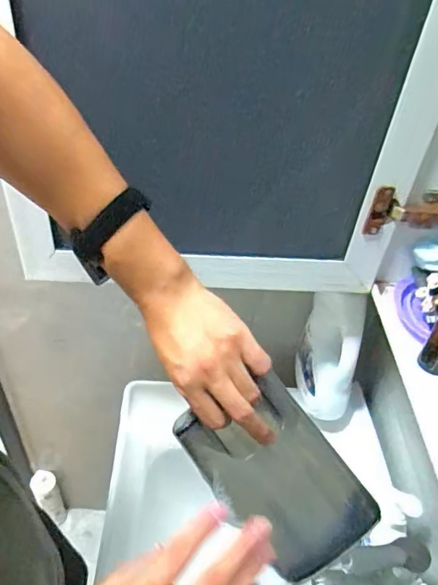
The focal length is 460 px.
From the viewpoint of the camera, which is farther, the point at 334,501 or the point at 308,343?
the point at 308,343

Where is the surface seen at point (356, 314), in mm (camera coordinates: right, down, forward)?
(221, 49, 808)

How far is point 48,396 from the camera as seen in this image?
1041mm

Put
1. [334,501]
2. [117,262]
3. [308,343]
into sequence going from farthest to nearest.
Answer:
[308,343], [334,501], [117,262]

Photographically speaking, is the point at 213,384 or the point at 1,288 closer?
the point at 213,384

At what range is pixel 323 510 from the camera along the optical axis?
1.486 ft

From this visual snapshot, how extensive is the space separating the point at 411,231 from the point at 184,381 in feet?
1.26

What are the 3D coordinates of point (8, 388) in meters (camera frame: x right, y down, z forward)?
(-0.520, 0.242, 1.043)

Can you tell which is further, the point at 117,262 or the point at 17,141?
the point at 117,262

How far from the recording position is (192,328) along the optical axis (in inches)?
16.25

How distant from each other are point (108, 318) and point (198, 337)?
0.55 meters

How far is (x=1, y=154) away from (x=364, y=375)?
2.408 ft

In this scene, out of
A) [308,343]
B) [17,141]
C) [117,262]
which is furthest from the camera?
[308,343]

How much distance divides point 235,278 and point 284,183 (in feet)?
0.45

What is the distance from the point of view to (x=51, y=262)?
627mm

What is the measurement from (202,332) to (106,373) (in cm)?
64.6

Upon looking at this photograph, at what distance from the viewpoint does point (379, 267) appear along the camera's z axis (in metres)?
0.67

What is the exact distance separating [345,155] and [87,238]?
35.7 centimetres

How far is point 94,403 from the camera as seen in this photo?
1034 mm

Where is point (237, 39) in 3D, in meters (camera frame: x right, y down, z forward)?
(0.010, -0.238, 0.511)

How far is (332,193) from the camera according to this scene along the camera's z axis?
0.66 meters

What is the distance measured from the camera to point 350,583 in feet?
1.84

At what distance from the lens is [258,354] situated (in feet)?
1.35
